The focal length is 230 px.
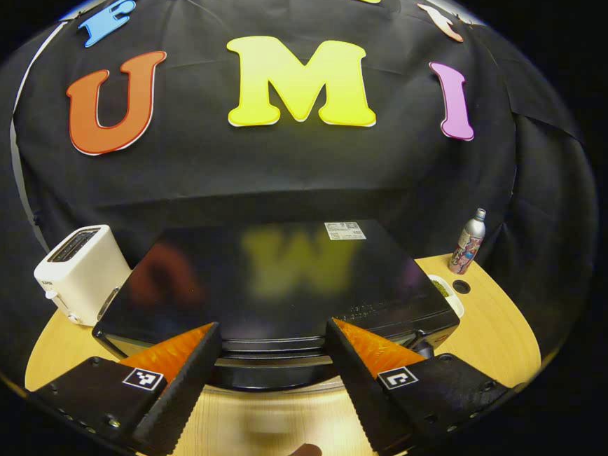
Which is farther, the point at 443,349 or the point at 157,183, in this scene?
the point at 157,183

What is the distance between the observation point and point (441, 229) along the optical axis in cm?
62.5

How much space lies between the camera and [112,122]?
30.5 cm

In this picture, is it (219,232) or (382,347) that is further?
(219,232)

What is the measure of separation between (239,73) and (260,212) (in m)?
0.35

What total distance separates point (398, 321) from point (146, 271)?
23.1 cm

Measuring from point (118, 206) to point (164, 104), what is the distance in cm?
29.1

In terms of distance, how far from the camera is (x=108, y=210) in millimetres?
387

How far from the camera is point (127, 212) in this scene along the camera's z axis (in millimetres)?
404

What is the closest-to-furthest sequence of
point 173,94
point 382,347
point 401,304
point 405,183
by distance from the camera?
point 382,347, point 401,304, point 173,94, point 405,183

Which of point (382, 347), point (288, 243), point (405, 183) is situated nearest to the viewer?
point (382, 347)

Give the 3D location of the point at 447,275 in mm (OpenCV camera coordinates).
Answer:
(333, 120, 428)

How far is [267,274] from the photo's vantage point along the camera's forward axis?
0.19 meters

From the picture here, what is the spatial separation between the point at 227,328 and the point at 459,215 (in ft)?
2.48

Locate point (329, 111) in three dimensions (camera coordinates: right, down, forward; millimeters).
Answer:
(60, -270, 399)

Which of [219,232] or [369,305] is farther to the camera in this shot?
[219,232]

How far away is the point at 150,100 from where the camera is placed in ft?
1.03

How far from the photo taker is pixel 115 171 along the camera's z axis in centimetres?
35.6

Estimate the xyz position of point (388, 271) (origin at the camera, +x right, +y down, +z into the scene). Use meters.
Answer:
(0.081, 0.046, 0.198)

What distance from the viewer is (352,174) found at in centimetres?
46.8

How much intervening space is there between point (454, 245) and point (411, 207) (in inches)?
12.59

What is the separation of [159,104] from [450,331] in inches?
23.86

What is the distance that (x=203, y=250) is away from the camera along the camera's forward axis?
8.72 inches
